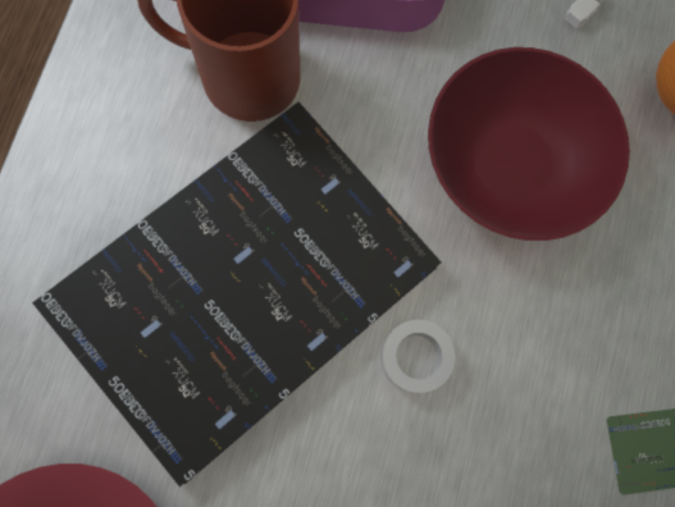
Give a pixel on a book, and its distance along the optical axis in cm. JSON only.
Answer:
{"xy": [236, 291], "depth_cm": 47.5}

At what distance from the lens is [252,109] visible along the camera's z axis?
1.656 ft

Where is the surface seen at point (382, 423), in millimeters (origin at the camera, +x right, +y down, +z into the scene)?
(31, 118, 478)

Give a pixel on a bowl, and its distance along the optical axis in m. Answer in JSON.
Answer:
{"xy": [528, 144], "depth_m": 0.526}

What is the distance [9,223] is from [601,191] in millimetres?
420

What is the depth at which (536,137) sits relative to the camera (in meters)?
0.527

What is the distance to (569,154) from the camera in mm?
521

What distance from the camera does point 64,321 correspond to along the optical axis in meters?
0.466

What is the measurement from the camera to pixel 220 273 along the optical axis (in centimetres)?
47.7

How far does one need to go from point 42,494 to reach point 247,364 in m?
0.153

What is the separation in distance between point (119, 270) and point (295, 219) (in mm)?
123

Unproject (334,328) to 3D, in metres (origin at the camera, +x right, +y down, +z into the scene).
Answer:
(-0.002, 0.051, 0.471)

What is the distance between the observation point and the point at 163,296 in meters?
0.472

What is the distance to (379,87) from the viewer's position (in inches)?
21.08

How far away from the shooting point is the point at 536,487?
47.2cm
